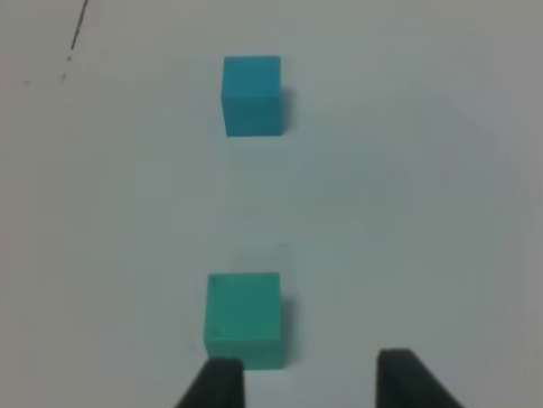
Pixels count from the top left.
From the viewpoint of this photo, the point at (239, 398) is 0.10 m away.
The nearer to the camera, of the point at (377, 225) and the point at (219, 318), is the point at (219, 318).
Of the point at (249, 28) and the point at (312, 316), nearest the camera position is the point at (312, 316).
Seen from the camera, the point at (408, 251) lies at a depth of 0.42 m.
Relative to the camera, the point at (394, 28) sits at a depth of 0.56 m.
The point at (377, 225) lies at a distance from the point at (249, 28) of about 0.23 m.
